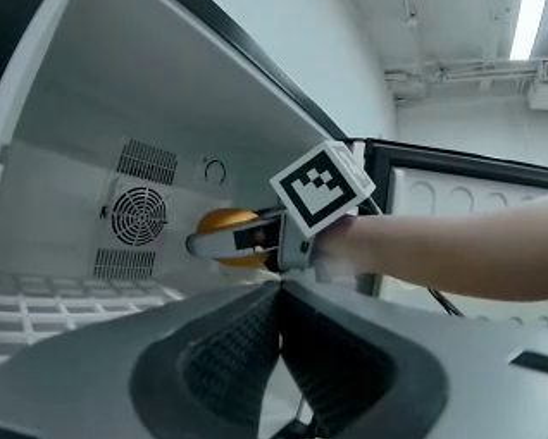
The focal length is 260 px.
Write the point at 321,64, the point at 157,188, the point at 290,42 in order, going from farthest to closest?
1. the point at 321,64
2. the point at 290,42
3. the point at 157,188

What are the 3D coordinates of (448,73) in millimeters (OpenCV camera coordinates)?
(1989, -1526, 2252)

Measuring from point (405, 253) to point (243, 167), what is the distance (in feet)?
1.060

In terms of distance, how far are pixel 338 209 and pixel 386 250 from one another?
64 millimetres

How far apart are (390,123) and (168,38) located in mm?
3197

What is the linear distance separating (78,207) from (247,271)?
0.272 m

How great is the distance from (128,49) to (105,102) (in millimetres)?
152

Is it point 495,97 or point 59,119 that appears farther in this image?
point 495,97

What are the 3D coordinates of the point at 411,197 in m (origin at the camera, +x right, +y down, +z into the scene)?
(0.190, -0.025, 0.339)

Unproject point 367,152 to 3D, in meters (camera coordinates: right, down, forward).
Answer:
(0.136, -0.093, 0.353)

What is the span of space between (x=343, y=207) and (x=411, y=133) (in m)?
3.436

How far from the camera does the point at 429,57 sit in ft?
7.284

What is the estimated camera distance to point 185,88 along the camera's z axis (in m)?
0.216

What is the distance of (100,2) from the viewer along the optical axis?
0.102 m

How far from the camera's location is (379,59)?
2.316 m

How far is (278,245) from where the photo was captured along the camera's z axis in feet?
0.860

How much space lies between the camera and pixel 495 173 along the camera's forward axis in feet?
1.019

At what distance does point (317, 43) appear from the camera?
4.242 ft

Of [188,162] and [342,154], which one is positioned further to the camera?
[188,162]

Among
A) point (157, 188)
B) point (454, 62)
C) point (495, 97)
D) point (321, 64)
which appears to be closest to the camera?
point (157, 188)

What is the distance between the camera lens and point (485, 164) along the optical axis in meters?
0.314

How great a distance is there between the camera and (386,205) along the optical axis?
342mm

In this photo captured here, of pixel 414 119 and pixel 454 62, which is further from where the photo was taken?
pixel 414 119
